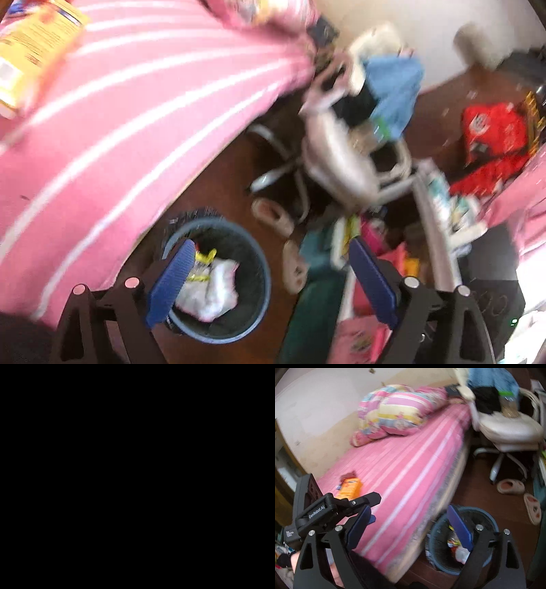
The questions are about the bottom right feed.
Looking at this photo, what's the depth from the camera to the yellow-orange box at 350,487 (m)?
0.38 m

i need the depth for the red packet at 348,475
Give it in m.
0.52 m

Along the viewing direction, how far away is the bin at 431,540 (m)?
0.36 m

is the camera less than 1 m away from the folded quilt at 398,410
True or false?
true

